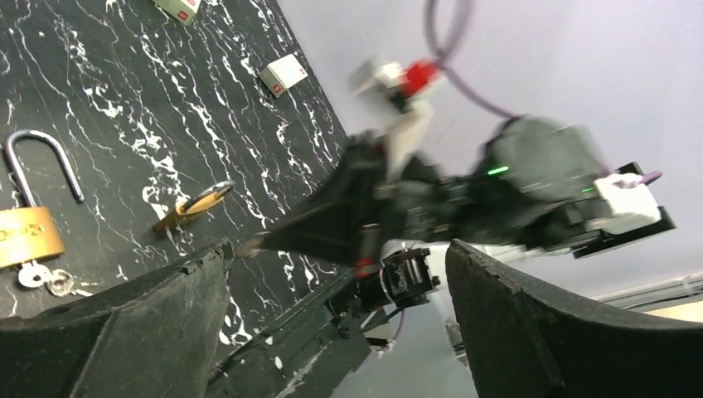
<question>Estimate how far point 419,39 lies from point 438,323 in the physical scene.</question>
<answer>25.1 in</answer>
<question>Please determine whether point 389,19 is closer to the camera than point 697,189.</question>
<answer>nope</answer>
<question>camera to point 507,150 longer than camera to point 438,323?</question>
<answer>nope</answer>
